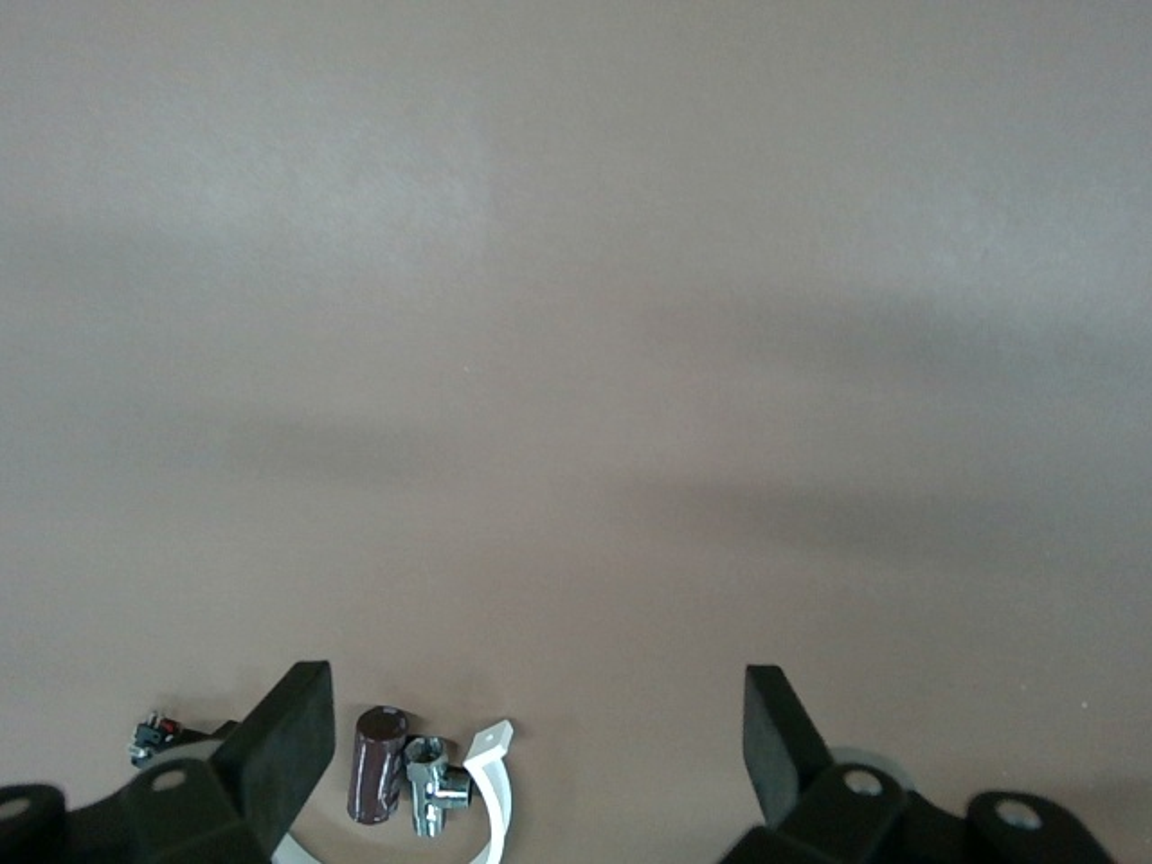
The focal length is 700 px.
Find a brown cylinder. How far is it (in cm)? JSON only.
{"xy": [382, 728], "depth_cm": 40.2}
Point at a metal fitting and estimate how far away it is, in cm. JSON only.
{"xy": [441, 787], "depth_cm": 40.8}
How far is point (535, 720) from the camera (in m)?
0.409
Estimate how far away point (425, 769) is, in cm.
40.2
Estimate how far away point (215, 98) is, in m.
0.334
